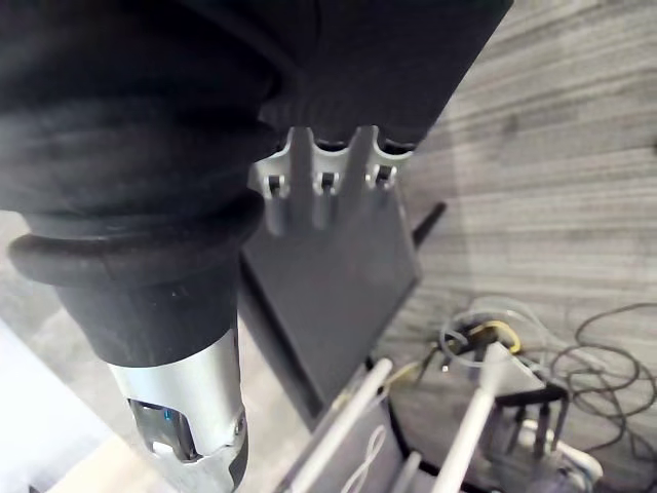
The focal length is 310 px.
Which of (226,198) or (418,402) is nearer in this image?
(226,198)

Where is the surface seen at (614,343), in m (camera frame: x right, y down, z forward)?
(0.648, 0.188, 0.667)

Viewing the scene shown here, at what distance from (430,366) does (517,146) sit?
29.44 inches

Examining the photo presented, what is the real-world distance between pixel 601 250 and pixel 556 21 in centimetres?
40.9

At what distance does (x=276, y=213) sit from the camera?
0.18 metres

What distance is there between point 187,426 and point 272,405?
29.0 cm

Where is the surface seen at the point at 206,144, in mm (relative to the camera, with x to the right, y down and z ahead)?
(-16, -16, 44)

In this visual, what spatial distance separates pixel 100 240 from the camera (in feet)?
0.15

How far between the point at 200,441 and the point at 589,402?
106.9 cm

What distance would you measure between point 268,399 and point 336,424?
2.693ft

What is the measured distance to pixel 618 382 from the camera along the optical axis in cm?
71.0

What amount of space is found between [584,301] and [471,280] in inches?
8.87

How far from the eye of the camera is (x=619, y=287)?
0.60m

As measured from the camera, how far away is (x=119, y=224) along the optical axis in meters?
0.04

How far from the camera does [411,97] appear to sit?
0.07m

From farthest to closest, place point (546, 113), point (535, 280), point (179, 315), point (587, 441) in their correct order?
point (587, 441), point (535, 280), point (546, 113), point (179, 315)

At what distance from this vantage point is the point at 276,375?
1.091 ft

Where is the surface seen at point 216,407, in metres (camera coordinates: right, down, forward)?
(-0.025, 0.035, 0.073)

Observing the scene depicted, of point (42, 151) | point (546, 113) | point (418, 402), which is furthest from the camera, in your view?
point (418, 402)

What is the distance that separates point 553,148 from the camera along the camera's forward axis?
53.8 centimetres

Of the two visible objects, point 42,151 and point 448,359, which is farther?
point 448,359

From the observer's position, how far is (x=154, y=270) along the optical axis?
49 mm

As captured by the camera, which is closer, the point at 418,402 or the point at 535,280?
the point at 535,280
